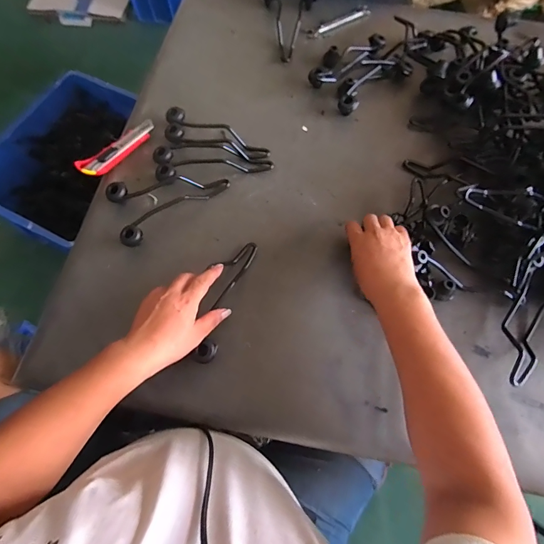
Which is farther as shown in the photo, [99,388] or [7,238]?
[7,238]

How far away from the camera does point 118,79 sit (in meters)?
1.897

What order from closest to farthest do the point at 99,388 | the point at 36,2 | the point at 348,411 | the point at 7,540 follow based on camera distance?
the point at 7,540, the point at 99,388, the point at 348,411, the point at 36,2

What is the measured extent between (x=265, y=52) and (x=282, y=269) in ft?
1.585

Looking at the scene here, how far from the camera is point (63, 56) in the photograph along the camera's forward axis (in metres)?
1.794

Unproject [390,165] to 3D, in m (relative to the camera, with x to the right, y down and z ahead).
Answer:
(0.213, -0.190, 0.646)

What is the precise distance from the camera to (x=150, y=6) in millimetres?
1750

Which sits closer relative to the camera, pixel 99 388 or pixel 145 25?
pixel 99 388

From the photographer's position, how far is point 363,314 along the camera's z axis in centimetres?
54.4

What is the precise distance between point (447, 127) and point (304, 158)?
26.6 centimetres

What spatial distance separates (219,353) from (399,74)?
0.636 metres

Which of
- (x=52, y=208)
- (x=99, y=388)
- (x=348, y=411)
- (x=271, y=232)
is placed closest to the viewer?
(x=99, y=388)

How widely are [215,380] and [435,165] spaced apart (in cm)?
52.0

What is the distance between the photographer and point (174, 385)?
20.20 inches

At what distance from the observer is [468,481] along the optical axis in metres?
0.335

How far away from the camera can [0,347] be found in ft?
1.830

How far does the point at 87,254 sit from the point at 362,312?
44.0cm

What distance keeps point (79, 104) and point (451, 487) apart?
1.571 m

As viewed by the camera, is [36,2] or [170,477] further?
[36,2]

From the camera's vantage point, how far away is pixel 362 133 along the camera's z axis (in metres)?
0.675

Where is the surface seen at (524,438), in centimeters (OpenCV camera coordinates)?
(33.8, 22.3, 48.3)

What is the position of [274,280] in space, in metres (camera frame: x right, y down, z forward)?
(0.004, 0.013, 0.564)

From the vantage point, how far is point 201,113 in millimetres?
677
